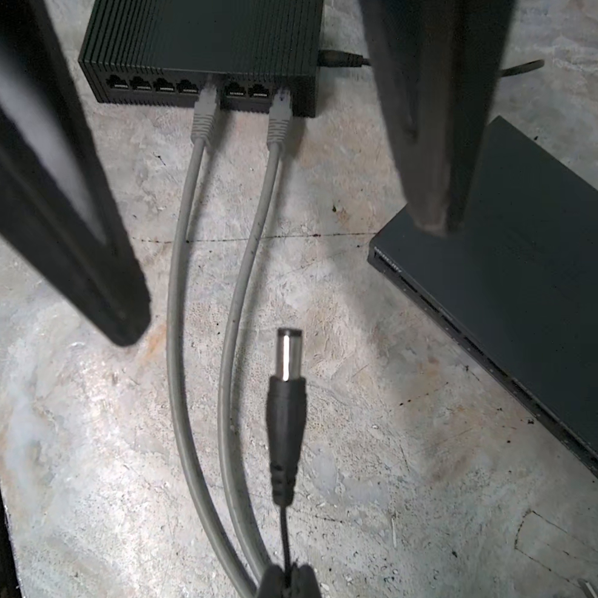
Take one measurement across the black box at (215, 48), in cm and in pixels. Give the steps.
Physical span: about 13.9 cm
Edge pixels: (84, 39), (317, 55)
Span in the image = sqrt((317 - 84)^2 + (55 - 39)^2) = 234 px
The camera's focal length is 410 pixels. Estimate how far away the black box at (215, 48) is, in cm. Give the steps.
Depth = focal length * physical span / span in the image = 410 * 13.9 / 234 = 24.4 cm
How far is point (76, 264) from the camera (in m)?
0.061
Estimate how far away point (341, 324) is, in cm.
22.1
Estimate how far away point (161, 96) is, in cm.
25.5
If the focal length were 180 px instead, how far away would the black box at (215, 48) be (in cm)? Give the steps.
Depth = focal length * physical span / span in the image = 180 * 13.9 / 234 = 10.7 cm
